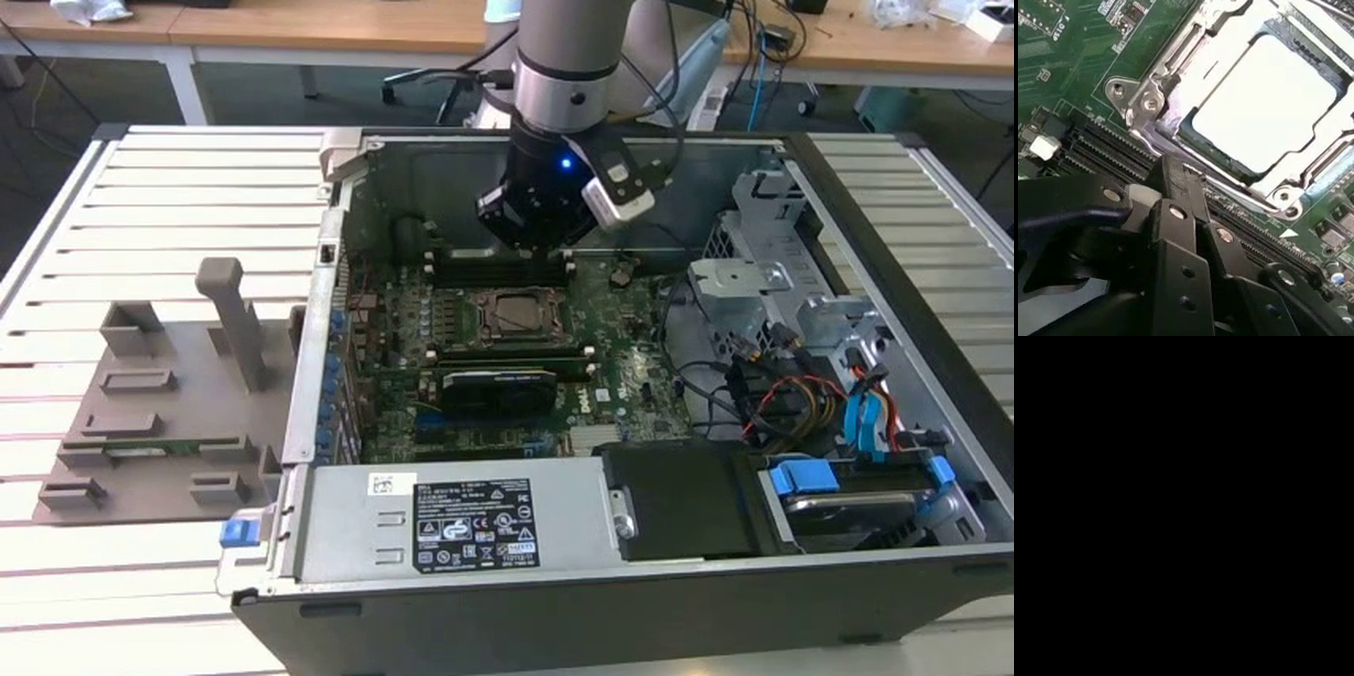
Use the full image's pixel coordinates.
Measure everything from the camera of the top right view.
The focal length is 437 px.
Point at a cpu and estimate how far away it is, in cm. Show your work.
Position in the image: (1268, 100)
Edges: (1228, 156), (1306, 61)
Apparent size = √((1306 − 1228)² + (156 − 61)²) = 123 px
Actual size ≈ 4.5 cm
Depth = focal length × actual size ÷ apparent size = 437 × 4.5 ÷ 123 = 16.0 cm
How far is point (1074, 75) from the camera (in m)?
0.17
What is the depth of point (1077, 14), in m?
0.15
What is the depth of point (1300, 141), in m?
0.17
